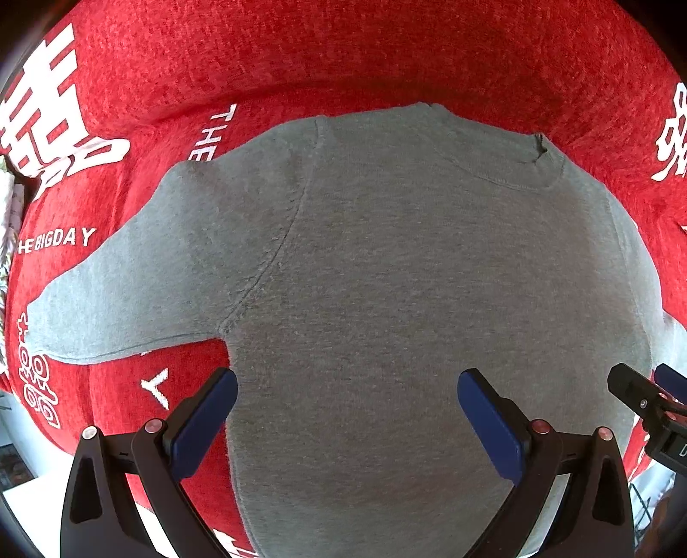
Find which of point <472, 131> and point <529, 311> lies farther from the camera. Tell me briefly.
That's point <472, 131>.
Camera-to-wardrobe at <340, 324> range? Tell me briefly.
No wardrobe in view, so I can't say.
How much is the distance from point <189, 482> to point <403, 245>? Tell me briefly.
Somewhere around 226 mm.
